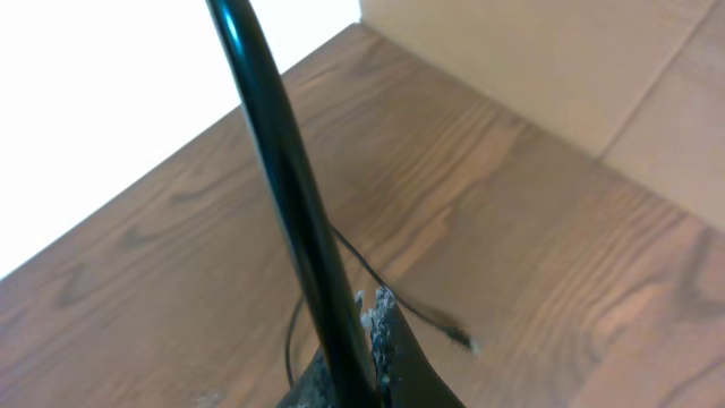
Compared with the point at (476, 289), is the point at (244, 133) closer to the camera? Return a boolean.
False
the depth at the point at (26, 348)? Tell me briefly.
I'd estimate 0.410 metres.
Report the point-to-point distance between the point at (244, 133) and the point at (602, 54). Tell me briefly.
Just about 0.434 metres.
